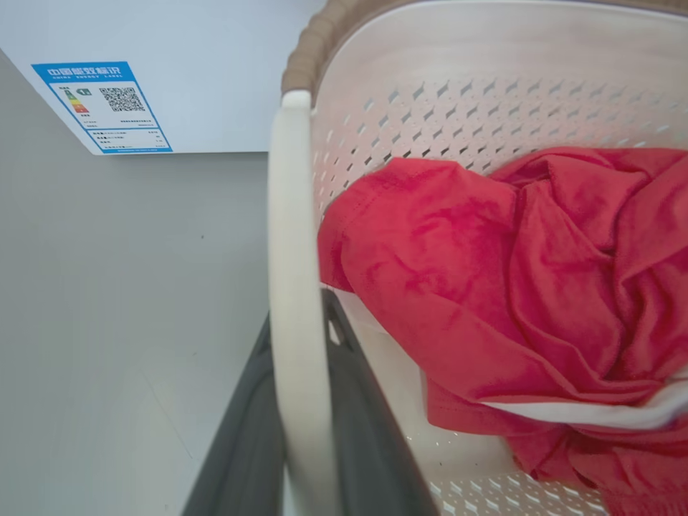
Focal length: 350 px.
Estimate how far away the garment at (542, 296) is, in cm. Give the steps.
Real size ≈ 18.5 cm
Opposite edges: (533, 153), (555, 478)
Size in pixels = √((555 - 533)² + (478 - 153)²) = 326 px
Distance = focal length × real size / size in pixels = 350 × 18.5 / 326 = 19.9 cm
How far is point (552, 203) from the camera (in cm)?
19.2
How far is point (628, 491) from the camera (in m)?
0.151
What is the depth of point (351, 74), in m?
0.133
